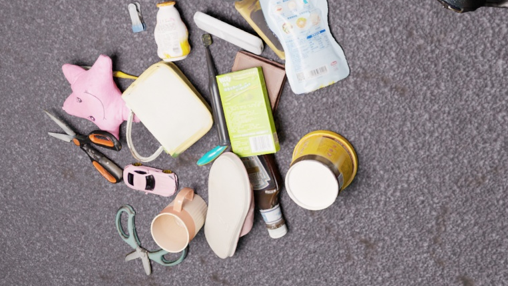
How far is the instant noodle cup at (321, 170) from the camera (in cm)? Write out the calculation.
Opposite edges: (321, 130), (321, 209)
Actual size across the view ≈ 14.0 cm
Size in pixels = 209 - 130 = 79 px
Focal length ≈ 610 px
Distance from the camera = focal length · actual size / size in pixels = 610 · 14.0 / 79 = 108.1 cm
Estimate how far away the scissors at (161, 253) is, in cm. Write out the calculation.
Opposite edges: (116, 214), (182, 261)
Actual size across the view ≈ 17.7 cm
Size in pixels = √((182 - 116)² + (261 - 214)²) = 81 px
Distance from the camera = focal length · actual size / size in pixels = 610 · 17.7 / 81 = 133.3 cm
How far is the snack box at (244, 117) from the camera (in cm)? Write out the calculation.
Opposite edges: (239, 70), (256, 155)
Actual size across the view ≈ 15.7 cm
Size in pixels = √((256 - 239)² + (155 - 70)²) = 87 px
Distance from the camera = focal length · actual size / size in pixels = 610 · 15.7 / 87 = 110.1 cm
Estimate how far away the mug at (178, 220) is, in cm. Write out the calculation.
Opposite edges: (202, 198), (157, 245)
Actual size across the view ≈ 13.0 cm
Size in pixels = √((202 - 157)² + (245 - 198)²) = 65 px
Distance from the camera = focal length · actual size / size in pixels = 610 · 13.0 / 65 = 122.0 cm
